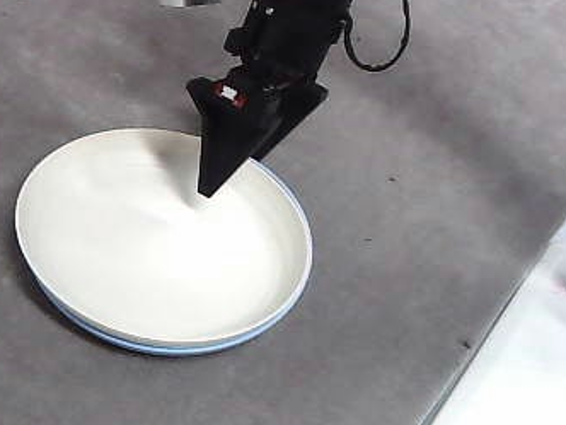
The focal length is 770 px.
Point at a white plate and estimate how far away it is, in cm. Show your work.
Location: (150, 263)
Endpoints: (19, 241), (311, 241)
Apparent size = 311 - 19 = 292 px
True size ≈ 19.8 cm
Depth = focal length · true size / apparent size = 770 · 19.8 / 292 = 52.2 cm
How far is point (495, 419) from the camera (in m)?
0.506
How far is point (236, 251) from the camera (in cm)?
54.9
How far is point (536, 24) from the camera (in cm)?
79.1
